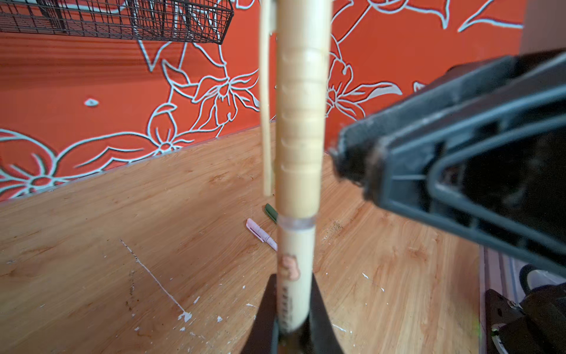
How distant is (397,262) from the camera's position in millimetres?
402

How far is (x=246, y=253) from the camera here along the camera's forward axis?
0.358 meters

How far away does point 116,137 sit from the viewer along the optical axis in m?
0.455

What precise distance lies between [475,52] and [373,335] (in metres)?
0.579

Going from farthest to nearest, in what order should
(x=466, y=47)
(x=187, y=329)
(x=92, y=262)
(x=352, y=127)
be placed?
(x=466, y=47) > (x=92, y=262) > (x=187, y=329) > (x=352, y=127)

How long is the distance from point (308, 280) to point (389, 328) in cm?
35.0

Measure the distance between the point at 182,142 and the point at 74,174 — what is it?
23.3cm

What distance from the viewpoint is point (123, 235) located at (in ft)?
1.123

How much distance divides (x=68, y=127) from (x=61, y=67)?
10.4 centimetres

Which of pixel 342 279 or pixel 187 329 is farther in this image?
pixel 342 279

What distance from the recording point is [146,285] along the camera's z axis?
293 mm

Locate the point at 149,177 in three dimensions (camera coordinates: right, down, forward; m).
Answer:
(-0.318, 0.015, 0.454)

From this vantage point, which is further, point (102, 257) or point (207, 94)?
point (207, 94)

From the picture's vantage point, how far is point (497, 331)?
0.318m

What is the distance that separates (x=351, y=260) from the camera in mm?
388

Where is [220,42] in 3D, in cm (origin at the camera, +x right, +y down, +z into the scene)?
(-13.0, -23.1, 38.4)

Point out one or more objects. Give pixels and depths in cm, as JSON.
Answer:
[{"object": "tan pen cap", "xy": [300, 122], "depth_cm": 4.8}, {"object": "pink pen", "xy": [260, 233], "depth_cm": 38.6}]

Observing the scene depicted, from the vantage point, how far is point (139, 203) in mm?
397
